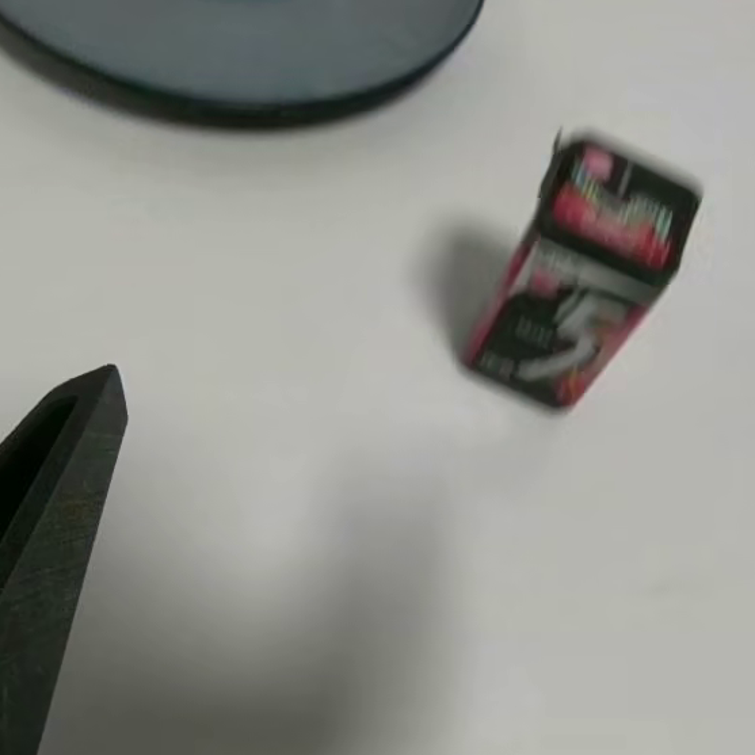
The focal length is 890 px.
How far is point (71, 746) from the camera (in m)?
0.208
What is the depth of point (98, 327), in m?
0.272
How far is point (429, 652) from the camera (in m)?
0.240
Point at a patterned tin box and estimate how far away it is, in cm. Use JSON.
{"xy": [582, 273], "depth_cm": 23.9}
